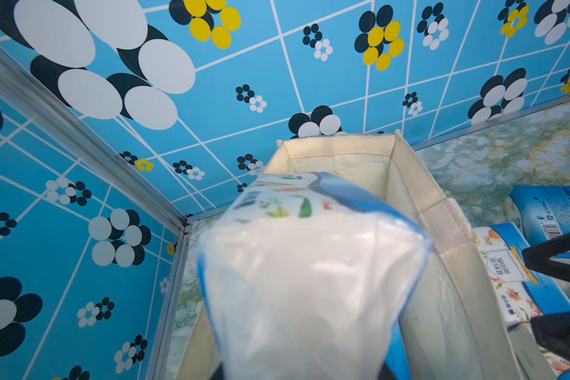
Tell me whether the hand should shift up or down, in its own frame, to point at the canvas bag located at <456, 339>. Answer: Down
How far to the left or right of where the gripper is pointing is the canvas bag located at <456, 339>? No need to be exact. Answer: 12 cm to the right
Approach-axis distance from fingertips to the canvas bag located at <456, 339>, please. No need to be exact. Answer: Around 4 cm
